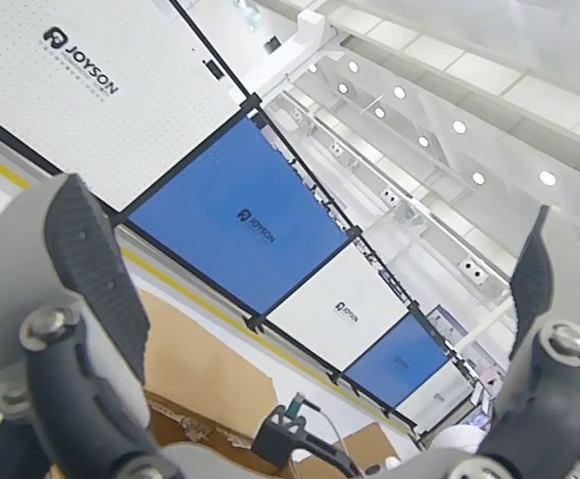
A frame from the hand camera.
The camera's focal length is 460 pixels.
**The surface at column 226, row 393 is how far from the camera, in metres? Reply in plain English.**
Somewhere near 0.55 metres.

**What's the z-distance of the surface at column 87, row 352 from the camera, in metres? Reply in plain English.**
It's about 0.08 metres away.

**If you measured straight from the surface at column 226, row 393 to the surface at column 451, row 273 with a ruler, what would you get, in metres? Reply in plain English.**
Estimated: 6.48 metres.

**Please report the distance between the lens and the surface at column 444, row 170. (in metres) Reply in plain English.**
Roughly 7.12 metres from the viewpoint.

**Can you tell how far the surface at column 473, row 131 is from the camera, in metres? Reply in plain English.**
About 6.32 metres.

